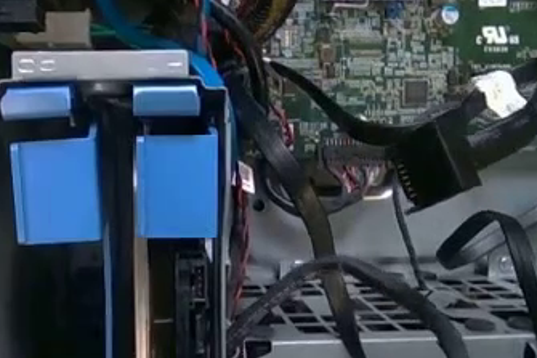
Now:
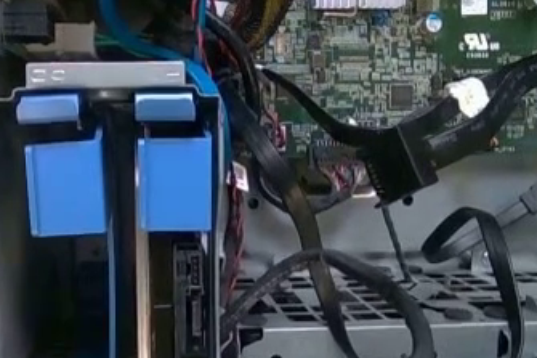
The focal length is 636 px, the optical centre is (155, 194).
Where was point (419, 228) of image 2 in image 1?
[433, 232]
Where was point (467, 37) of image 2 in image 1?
[485, 30]
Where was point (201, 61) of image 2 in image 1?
[205, 53]
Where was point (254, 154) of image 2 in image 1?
[262, 153]
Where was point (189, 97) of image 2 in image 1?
[193, 89]
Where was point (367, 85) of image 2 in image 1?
[380, 81]
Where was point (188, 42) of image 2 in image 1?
[190, 34]
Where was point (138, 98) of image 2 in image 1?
[136, 91]
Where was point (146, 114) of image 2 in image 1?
[145, 109]
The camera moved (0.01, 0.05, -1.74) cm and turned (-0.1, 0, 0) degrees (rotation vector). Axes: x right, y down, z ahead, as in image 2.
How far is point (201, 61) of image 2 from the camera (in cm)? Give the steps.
Same point in image 1: (205, 53)
Lens distortion: small
Corrected for the turn = (205, 53) rotated by (0.1, 0, 0) degrees = (205, 52)
Disparity in y = 52 - 61 = -9 px, too small to triangulate
Depth by eye ≈ 22.1 cm
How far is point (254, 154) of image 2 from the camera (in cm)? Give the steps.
Same point in image 1: (262, 153)
Lens distortion: small
Corrected for the turn = (262, 153) rotated by (0.1, 0, 0) degrees = (262, 152)
Disparity in x = 262 - 254 = 8 px, too small to triangulate
Depth by eye ≈ 21.3 cm
